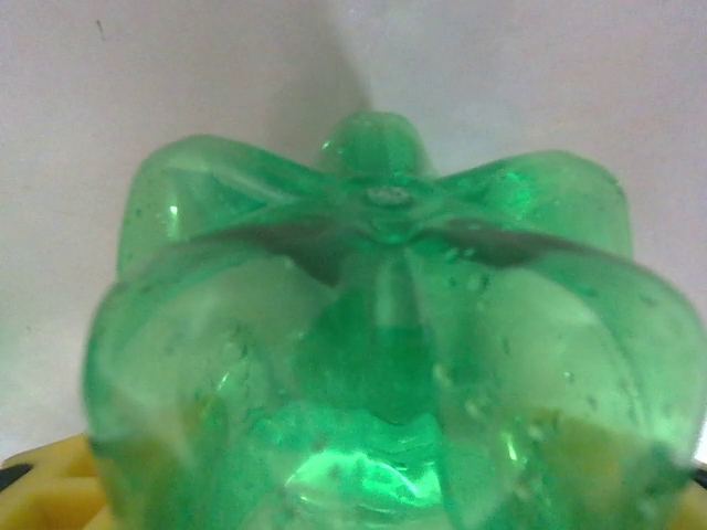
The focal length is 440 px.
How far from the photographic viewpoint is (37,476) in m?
0.061

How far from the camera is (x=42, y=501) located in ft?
0.188

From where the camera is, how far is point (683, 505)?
59mm

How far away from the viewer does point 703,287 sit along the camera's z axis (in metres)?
0.099

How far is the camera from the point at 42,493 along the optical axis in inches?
2.27

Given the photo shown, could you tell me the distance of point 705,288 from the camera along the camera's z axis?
10.0 cm
